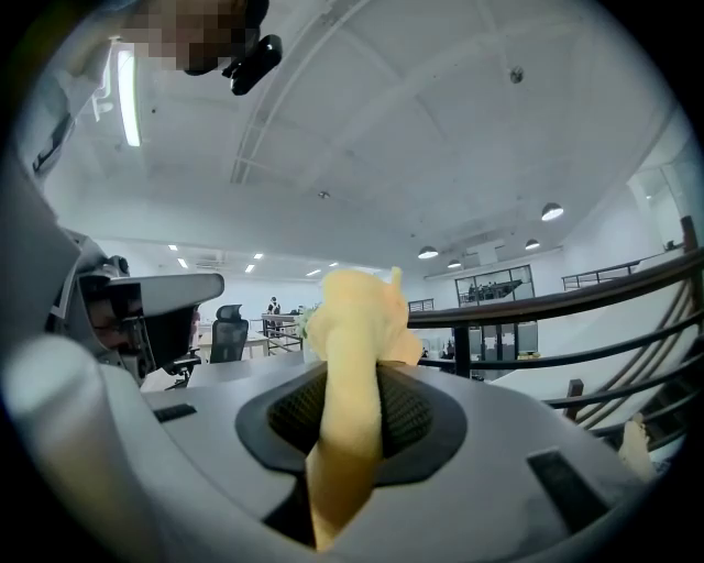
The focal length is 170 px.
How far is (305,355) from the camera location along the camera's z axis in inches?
32.71

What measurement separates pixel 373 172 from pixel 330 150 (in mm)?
951

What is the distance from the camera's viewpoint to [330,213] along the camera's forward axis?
3715mm

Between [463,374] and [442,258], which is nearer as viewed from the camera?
[463,374]

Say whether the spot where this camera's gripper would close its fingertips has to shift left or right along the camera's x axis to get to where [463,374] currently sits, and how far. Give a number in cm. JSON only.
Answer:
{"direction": "right", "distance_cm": 43.9}

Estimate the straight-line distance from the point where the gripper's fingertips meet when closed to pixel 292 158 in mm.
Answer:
3231

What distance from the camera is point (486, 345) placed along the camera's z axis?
19.055ft

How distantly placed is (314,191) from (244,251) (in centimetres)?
189.2

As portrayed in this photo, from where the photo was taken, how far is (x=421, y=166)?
8.930ft

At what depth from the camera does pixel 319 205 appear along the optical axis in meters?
3.528

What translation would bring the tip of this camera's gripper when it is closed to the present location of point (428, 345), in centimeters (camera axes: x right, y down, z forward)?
(346.1, 312.6, 694.3)

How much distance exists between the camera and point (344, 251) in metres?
4.052

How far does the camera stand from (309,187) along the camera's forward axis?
309.7 centimetres

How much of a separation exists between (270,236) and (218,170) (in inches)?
59.38

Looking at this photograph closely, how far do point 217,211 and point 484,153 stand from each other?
495.1 cm

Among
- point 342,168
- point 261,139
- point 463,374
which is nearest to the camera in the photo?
point 463,374

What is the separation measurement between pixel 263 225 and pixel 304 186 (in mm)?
1140

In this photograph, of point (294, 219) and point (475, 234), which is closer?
point (294, 219)

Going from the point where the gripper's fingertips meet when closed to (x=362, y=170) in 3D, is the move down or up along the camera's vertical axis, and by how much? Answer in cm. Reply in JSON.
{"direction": "up", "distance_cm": 209.1}

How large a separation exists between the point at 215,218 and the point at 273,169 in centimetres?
131.8

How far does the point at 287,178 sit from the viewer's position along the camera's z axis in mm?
2777

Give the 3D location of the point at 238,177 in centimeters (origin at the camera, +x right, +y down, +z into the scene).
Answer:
(-199.0, -171.9, 225.3)

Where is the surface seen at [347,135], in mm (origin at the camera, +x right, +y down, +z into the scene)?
(-109, -2163, 2077)

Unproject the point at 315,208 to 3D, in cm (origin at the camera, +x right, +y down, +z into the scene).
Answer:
(-86.5, -153.7, 347.4)

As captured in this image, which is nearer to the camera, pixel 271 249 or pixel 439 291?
pixel 271 249

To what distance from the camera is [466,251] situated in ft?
17.189

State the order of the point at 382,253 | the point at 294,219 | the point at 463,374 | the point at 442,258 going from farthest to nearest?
the point at 442,258 > the point at 382,253 > the point at 294,219 > the point at 463,374
